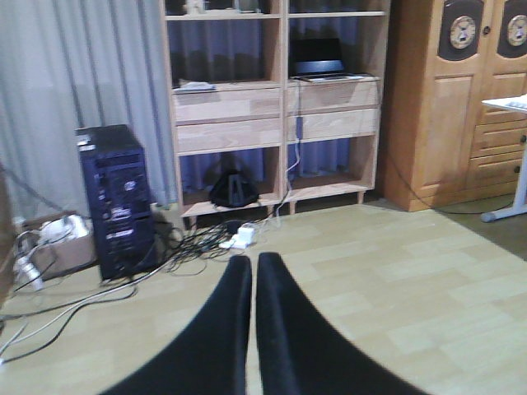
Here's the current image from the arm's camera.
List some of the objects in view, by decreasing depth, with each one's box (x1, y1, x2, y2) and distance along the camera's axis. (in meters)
1. wooden cabinet: [379, 0, 527, 211], 2.310 m
2. black laptop: [291, 38, 360, 82], 2.307 m
3. black bag: [209, 170, 259, 208], 2.234 m
4. blue curtain: [0, 0, 175, 218], 2.158 m
5. wooden cabinet: [160, 0, 391, 224], 2.091 m
6. white power adapter: [219, 225, 254, 249], 2.085 m
7. cardboard box: [23, 211, 96, 281], 1.858 m
8. black computer tower: [76, 124, 157, 280], 1.649 m

